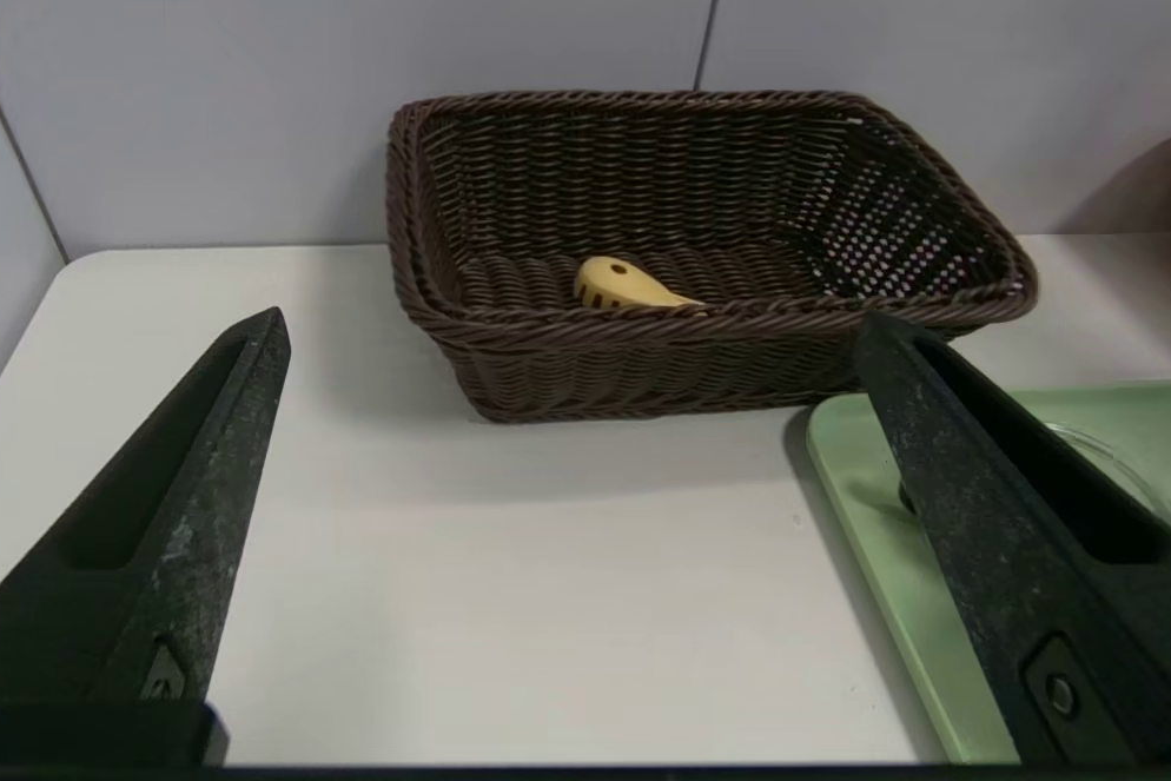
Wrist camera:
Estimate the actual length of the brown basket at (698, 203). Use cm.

Maybe 29.8 cm.

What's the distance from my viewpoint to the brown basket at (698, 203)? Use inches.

About 19.1 in.

